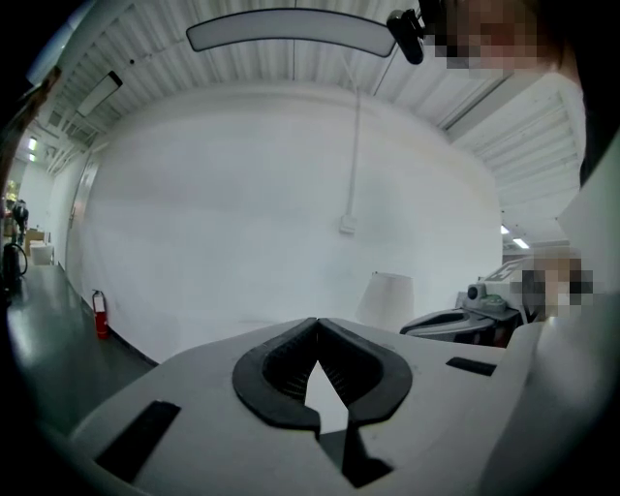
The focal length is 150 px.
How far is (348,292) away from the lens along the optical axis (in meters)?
0.770

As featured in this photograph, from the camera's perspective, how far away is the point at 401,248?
2.660 ft

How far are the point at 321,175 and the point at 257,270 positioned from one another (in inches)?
25.19

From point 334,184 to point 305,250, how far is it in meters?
0.413

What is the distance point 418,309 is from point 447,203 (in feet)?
2.674

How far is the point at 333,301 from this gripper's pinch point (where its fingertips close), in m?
0.702

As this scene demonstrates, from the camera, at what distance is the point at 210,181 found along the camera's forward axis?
0.747m

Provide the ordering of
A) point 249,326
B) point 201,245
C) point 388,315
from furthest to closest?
point 201,245 → point 249,326 → point 388,315

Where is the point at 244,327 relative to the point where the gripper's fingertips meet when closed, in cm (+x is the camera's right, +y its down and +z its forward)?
(-32.9, 32.6, 48.5)

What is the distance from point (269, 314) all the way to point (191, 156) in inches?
45.87

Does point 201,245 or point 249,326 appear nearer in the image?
point 249,326

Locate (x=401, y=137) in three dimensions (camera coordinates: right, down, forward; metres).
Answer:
(0.678, -0.848, 0.874)

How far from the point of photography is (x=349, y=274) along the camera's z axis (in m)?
0.777

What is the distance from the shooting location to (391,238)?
31.86 inches

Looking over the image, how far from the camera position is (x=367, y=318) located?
432mm

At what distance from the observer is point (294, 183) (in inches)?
30.88

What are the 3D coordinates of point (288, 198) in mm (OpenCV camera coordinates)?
(-140, -268, 776)

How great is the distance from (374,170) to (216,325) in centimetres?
134.5

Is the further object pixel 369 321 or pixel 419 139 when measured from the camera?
pixel 419 139

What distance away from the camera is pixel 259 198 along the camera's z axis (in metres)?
0.764

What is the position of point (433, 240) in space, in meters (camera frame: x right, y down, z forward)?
(0.814, -0.041, 0.835)

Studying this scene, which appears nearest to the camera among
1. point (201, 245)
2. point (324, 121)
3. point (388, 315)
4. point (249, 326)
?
point (388, 315)

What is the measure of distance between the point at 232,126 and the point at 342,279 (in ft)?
4.124

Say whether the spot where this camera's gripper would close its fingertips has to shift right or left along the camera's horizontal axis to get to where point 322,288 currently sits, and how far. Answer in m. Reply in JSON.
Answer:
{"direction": "right", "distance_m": 0.037}

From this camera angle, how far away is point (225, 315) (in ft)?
2.321

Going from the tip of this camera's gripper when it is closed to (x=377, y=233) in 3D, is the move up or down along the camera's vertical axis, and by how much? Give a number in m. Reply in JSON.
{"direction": "up", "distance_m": 0.127}
